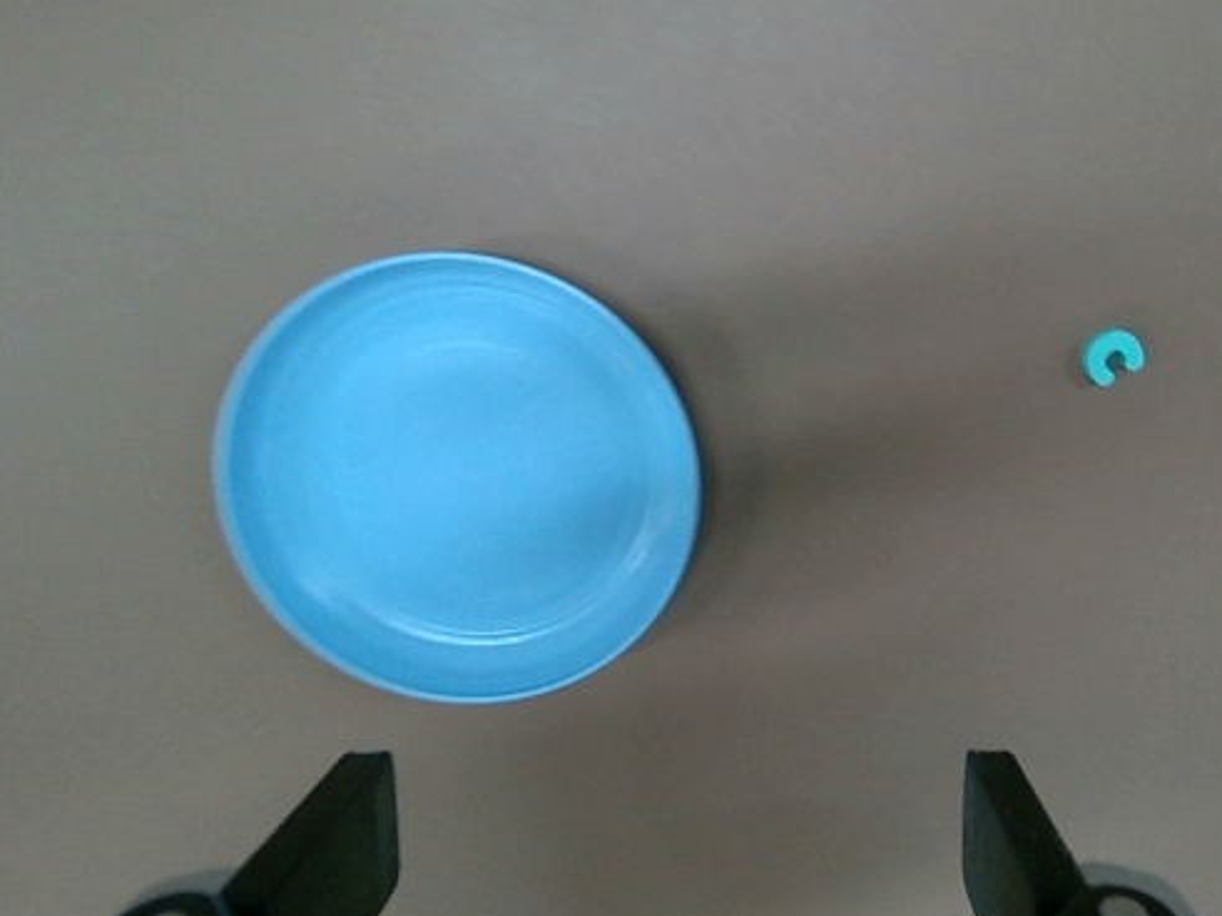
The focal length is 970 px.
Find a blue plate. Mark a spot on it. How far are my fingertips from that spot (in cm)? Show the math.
Where the fingertips would meet: pixel (683, 771), depth: about 16.4 cm
Blue plate: pixel (456, 456), depth: about 41.9 cm
Ahead = object depth - fingertip depth = 41.9 - 16.4 = 25.5 cm
Right of the fingertips: about -11.5 cm
Down from the fingertips: about -4.0 cm
Distance = sqrt(ahead^2 + right^2 + down^2) = sqrt(25.5^2 + (-11.5)^2 + (-4.0)^2) = 28.3 cm
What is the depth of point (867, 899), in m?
0.486
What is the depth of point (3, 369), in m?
0.407
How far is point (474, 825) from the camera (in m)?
0.468
